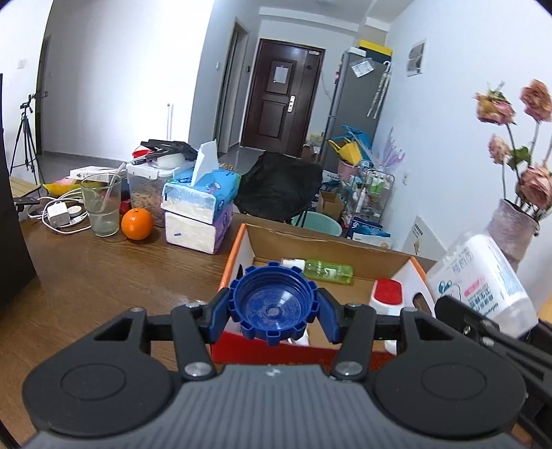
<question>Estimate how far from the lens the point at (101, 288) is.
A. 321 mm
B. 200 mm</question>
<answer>A.</answer>
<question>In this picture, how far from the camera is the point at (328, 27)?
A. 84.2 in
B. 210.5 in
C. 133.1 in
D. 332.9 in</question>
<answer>C.</answer>
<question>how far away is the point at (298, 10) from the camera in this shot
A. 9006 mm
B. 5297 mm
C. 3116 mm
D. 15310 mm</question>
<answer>C.</answer>
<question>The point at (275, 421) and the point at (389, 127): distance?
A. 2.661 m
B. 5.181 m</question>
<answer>A.</answer>
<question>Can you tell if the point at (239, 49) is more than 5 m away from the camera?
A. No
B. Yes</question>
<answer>A.</answer>
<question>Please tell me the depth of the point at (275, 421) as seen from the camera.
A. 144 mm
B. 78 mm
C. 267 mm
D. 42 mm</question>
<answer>D.</answer>
